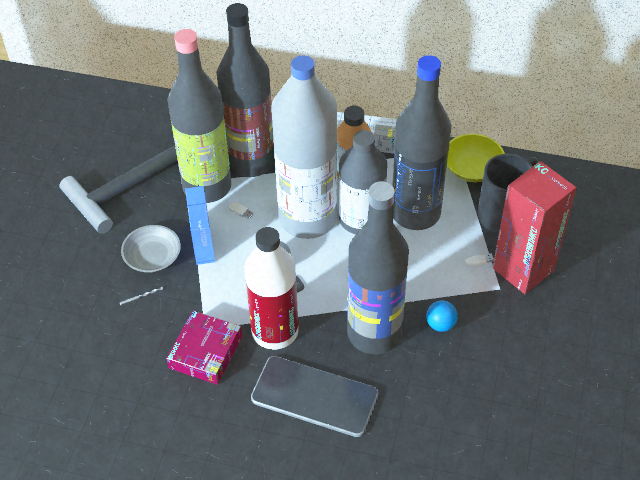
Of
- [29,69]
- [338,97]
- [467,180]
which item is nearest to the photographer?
[467,180]

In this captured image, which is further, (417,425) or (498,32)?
(498,32)

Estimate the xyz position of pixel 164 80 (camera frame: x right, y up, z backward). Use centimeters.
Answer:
(-31.9, 32.7, -223.7)

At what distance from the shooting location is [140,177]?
5.494ft

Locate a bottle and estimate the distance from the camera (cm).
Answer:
(245, 99), 156.3 cm

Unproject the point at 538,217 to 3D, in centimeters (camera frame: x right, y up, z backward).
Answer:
(28.5, 2.9, -142.4)

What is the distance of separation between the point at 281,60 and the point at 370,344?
2.663ft

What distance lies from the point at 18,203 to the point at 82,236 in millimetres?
125

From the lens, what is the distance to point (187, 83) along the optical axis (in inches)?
58.85

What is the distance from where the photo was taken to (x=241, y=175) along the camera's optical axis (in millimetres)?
1697

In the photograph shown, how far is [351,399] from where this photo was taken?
56.91 inches

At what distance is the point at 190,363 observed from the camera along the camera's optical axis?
4.792 ft

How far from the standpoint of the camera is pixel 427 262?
159.2 centimetres

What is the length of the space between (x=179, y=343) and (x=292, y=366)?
0.513 ft

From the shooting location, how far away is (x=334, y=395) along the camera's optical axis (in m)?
1.450

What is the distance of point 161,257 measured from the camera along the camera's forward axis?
1.599 meters

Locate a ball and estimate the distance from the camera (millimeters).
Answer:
(442, 316), 1488 millimeters

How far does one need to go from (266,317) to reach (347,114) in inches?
13.39
